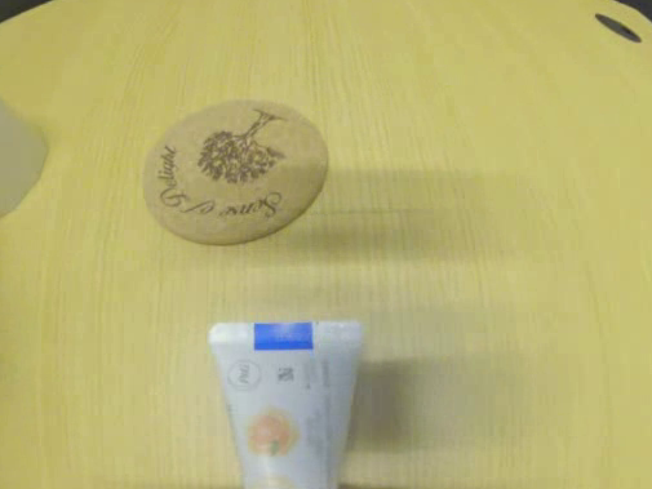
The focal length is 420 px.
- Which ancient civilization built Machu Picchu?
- The Inca
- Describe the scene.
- A round brown disc printed with a tree and some lettering lies on a pale yellow wood-grain table. Nearer the camera is a whitish squeeze tube with a blue mark on its flat end. Part of a pale object shows at the left edge.
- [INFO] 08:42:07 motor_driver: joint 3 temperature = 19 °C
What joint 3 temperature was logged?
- 19 °C
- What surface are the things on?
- They are on a pale yellow table with a wood-grain finish.
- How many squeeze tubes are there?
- There is one squeeze tube.
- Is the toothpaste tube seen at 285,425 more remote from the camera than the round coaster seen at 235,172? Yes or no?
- no
